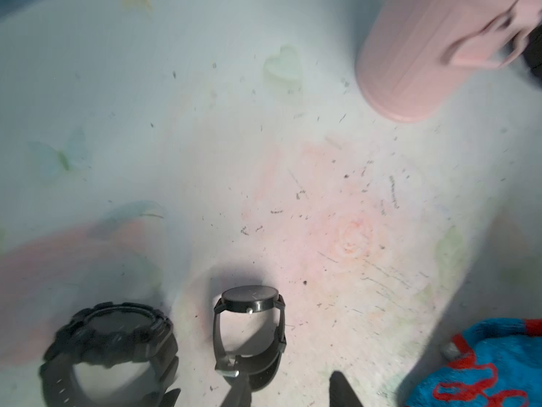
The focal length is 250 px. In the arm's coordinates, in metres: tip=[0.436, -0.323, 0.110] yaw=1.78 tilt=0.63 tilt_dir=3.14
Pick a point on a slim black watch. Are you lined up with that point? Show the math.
Slim black watch: pixel (248, 332)
Where the gripper would land if lowered straight down: (271, 326)
Offset right in the picture ≈ -0.018 m
Offset up in the picture ≈ -0.004 m
Picture right, in the arm's axes = (cos(yaw), sin(yaw)) = (cos(1.78), sin(1.78)) = (-0.208, 0.978)
Picture up, in the arm's axes = (-sin(yaw), cos(yaw)) = (-0.978, -0.208)
Move = offset right × picture right + offset up × picture up = -0.018 × (-0.208, 0.978) + (-0.004) × (-0.978, -0.208) = (0.008, -0.017) m
Target = tip + move = (0.436, -0.323) + (0.008, -0.017) = (0.444, -0.340) m
Length of the move = √(0.008² + (-0.017)²) = 0.019 m
Lined up (within 0.02 m)? 0.019 < 0.02, so yes
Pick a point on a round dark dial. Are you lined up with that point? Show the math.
Round dark dial: pixel (246, 299)
Where the gripper would land if lowered straight down: (271, 326)
Offset right in the picture ≈ -0.019 m
Offset up in the picture ≈ 0.021 m
Picture right, in the arm's axes = (cos(yaw), sin(yaw)) = (cos(1.78), sin(1.78)) = (-0.208, 0.978)
Picture up, in the arm's axes = (-sin(yaw), cos(yaw)) = (-0.978, -0.208)
Move = offset right × picture right + offset up × picture up = -0.019 × (-0.208, 0.978) + 0.021 × (-0.978, -0.208) = (-0.017, -0.023) m
Target = tip + move = (0.436, -0.323) + (-0.017, -0.023) = (0.419, -0.346) m
Length of the move = √((-0.017)² + (-0.023)²) = 0.029 m
Lined up (within 0.02 m)? 0.029 ≥ 0.02, so no
